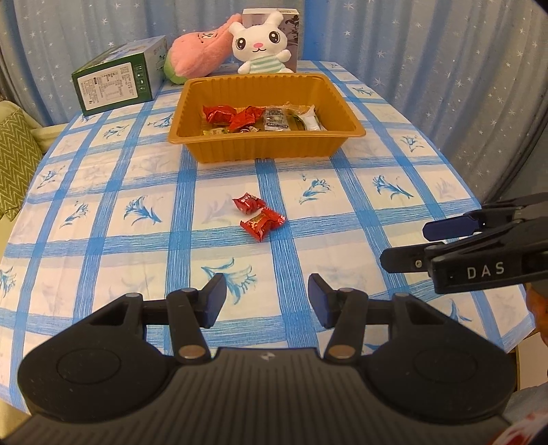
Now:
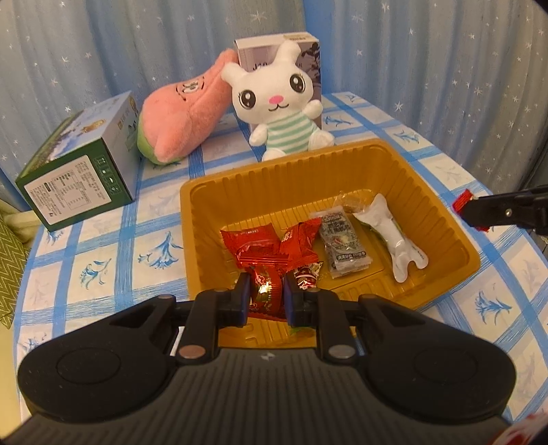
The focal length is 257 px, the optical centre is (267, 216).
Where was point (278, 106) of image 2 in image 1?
[259, 49]
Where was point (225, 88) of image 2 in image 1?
[230, 38]
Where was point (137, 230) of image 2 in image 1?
[151, 112]
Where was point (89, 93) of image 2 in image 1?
[131, 33]
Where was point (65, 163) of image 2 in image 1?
[114, 65]
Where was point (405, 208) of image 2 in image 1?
[327, 112]
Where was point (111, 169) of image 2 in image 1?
[143, 74]
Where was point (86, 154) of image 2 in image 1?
[130, 61]
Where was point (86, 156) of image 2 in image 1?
[129, 63]
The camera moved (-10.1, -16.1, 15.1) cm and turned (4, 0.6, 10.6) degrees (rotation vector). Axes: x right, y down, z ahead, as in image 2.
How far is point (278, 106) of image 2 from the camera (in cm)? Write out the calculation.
Same point in image 1: (259, 49)
Lens distortion: too large to triangulate
Depth by eye ≈ 33.6 cm
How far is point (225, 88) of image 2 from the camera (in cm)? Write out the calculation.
Same point in image 1: (230, 38)
Lens distortion: too large to triangulate
Depth by eye ≈ 38.1 cm
